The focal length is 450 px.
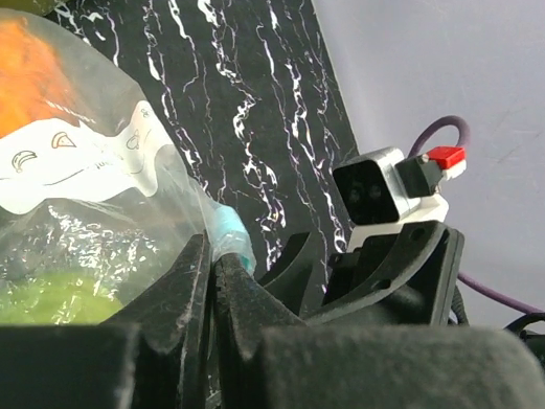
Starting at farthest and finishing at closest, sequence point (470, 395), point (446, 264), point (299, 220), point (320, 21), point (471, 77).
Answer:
point (320, 21) > point (471, 77) > point (299, 220) > point (446, 264) > point (470, 395)

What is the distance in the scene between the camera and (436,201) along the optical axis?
0.276 metres

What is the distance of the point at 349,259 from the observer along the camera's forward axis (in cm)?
27.3

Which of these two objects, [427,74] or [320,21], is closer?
[427,74]

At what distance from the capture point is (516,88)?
2.027 feet

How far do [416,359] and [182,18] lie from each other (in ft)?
1.776

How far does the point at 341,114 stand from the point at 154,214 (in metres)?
0.573

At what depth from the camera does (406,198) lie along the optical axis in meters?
0.275

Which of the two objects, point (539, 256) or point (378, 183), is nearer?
point (378, 183)

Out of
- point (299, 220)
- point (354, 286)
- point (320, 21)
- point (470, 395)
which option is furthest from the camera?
point (320, 21)

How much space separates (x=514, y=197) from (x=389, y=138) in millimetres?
191

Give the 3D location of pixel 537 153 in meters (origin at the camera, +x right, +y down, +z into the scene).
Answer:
(0.338, -0.067, 0.622)

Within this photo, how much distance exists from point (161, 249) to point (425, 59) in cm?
60.9

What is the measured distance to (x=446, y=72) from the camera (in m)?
0.665

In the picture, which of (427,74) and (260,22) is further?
(427,74)

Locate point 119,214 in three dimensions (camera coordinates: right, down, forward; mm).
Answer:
(-65, 4, 186)

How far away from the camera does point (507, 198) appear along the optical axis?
0.657 m

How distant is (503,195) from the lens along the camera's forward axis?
2.163ft

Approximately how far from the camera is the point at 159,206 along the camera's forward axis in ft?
0.607

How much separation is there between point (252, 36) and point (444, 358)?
61.1cm

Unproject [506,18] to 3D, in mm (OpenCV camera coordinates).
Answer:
(295, -237, 604)

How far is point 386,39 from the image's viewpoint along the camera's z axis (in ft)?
2.307
